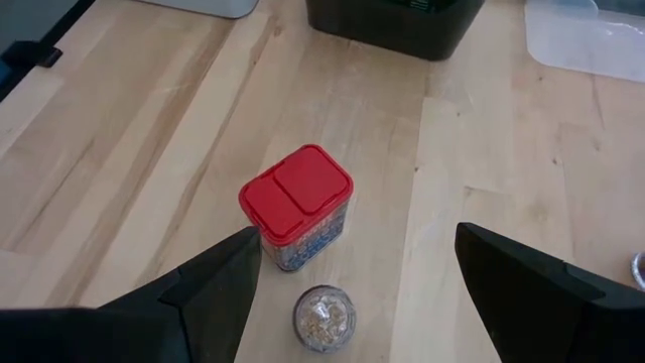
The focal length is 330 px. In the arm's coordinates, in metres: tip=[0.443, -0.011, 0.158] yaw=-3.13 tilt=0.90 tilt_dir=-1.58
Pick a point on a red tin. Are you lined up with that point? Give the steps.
Red tin: at (297, 206)
Spot straight below the gripper: (336, 301)
Gap right in the image ≈ -0.024 m
Gap up in the image ≈ 0.050 m
Image right, in the arm's axes = (cos(yaw), sin(yaw)) = (cos(-3.13), sin(-3.13)) = (-1.000, -0.012)
Image up, in the arm's axes = (-sin(yaw), cos(yaw)) = (0.012, -1.000)
Move = gap right * image right + gap up * image up = -0.024 * (-1.000, -0.012) + 0.050 * (0.012, -1.000) = (0.025, -0.050) m
Target = tip + move = (0.443, -0.011) + (0.025, -0.050) = (0.468, -0.061) m
Length of the move = sqrt(0.025^2 + (-0.050)^2) = 0.056 m
Lined up (within 0.02 m)? 0.056 >= 0.02, so no
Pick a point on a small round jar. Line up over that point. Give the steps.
Small round jar: at (325, 318)
Spot straight below the gripper: (336, 301)
Gap right in the image ≈ -0.007 m
Gap up in the image ≈ -0.009 m
Image right, in the arm's axes = (cos(yaw), sin(yaw)) = (cos(-3.13), sin(-3.13)) = (-1.000, -0.012)
Image up, in the arm's axes = (-sin(yaw), cos(yaw)) = (0.012, -1.000)
Move = gap right * image right + gap up * image up = -0.007 * (-1.000, -0.012) + (-0.009) * (0.012, -1.000) = (0.007, 0.009) m
Target = tip + move = (0.443, -0.011) + (0.007, 0.009) = (0.450, -0.002) m
Length of the move = sqrt(0.007^2 + 0.009^2) = 0.011 m
Lined up already (within 0.02 m)? 0.011 < 0.02, so yes
